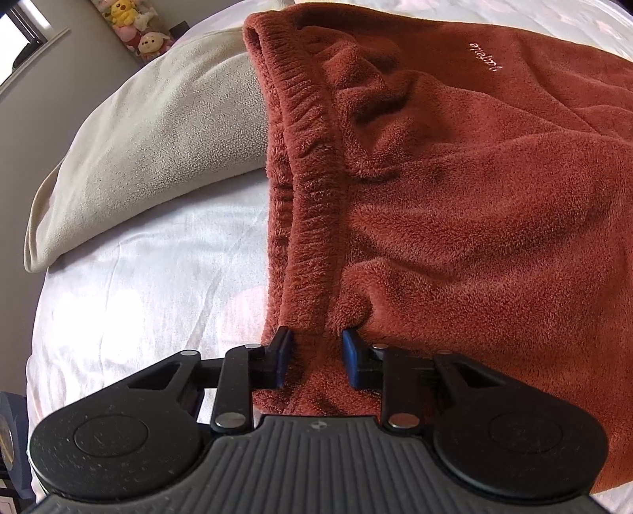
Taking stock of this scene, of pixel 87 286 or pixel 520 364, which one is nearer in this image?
pixel 520 364

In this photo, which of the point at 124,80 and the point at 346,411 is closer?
the point at 346,411

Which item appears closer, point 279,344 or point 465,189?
point 279,344

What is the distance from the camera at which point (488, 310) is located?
128mm

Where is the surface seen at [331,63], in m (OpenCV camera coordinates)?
(0.011, -0.148, 0.181)

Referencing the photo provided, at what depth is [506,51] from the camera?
0.18 m

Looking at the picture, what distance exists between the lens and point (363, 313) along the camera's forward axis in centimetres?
14.5

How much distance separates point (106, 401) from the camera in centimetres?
5.6

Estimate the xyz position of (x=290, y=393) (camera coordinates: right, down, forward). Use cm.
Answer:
(-1.3, 6.5, 14.1)

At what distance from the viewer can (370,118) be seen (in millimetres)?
178

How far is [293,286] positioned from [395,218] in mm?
66

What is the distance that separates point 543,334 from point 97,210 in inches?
15.79

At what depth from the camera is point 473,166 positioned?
0.15 meters

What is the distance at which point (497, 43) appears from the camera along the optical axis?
0.617 ft

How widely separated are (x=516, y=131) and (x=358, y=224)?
12.6 cm

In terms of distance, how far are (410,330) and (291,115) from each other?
0.484ft

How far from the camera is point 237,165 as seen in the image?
0.23m

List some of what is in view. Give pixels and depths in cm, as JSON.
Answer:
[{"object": "elastic waistband", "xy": [309, 189], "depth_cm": 16.3}, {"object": "beige pillow", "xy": [158, 150], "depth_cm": 24.1}]
